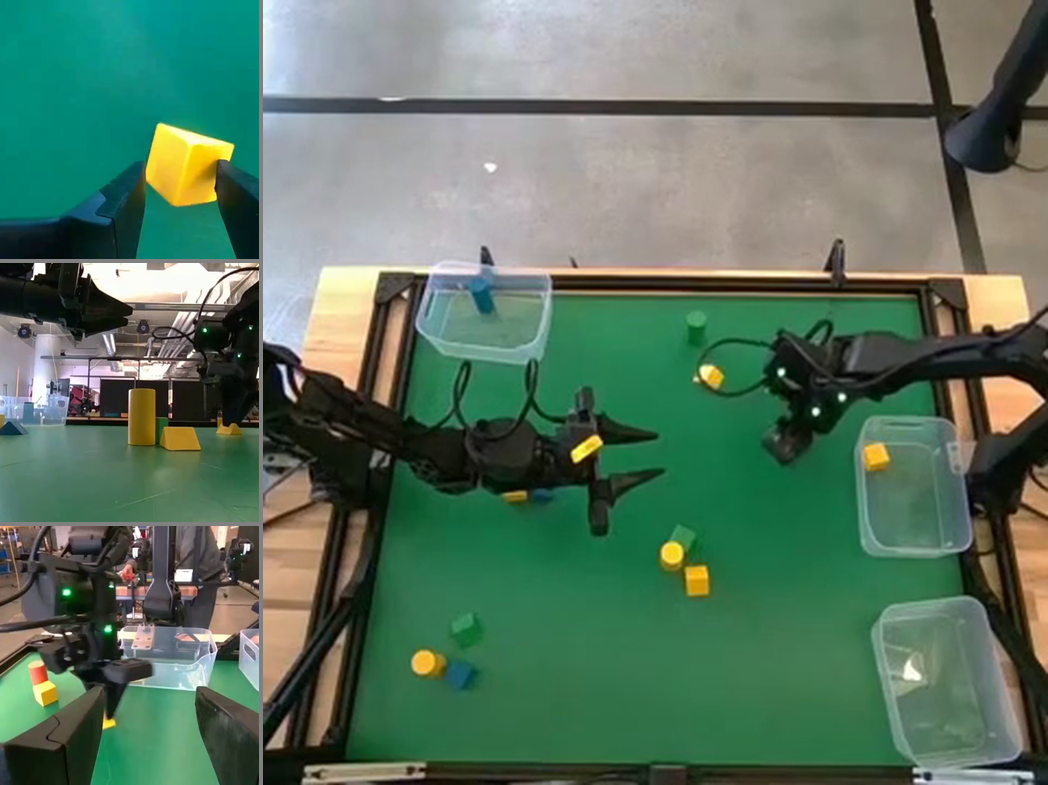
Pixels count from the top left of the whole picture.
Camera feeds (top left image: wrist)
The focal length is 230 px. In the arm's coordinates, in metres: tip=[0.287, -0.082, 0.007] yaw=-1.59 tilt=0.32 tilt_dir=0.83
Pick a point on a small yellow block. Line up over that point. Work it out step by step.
Small yellow block: at (186, 172)
Where the gripper would land: (183, 169)
Error right in the picture ≈ 0.002 m
Error up in the picture ≈ 0.001 m
Picture right, in the arm's axes = (cos(yaw), sin(yaw)) = (cos(-1.59), sin(-1.59)) = (-0.019, -1.000)
Picture up, in the arm's axes = (-sin(yaw), cos(yaw)) = (1.000, -0.019)
Move = error right × picture right + error up × picture up = 0.002 × (-0.019, -1.000) + 0.001 × (1.000, -0.019) = (0.001, -0.002) m
Target = tip + move = (0.287, -0.082) + (0.001, -0.002) = (0.288, -0.084) m
Distance to move = √(0.001² + (-0.002)²) = 0.002 m
Lined up already (within 0.02 m)? 0.002 < 0.02, so yes
